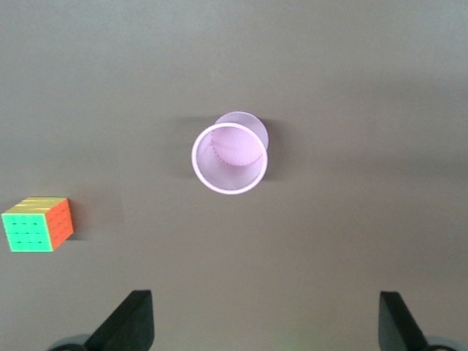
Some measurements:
> Estimate the camera's range to the pink cup. In cm, please. Round it. Say it as you would aloud.
fifty-six centimetres
> To aim straight at the pink cup, how far up or down in the tool frame should the gripper travel (cm)? Round it. Say it as you would aloud.
five centimetres up
> how much to nudge the hand left or right for the pink cup
In cm, please. Round it. Say it as you would aloud.
eight centimetres to the left
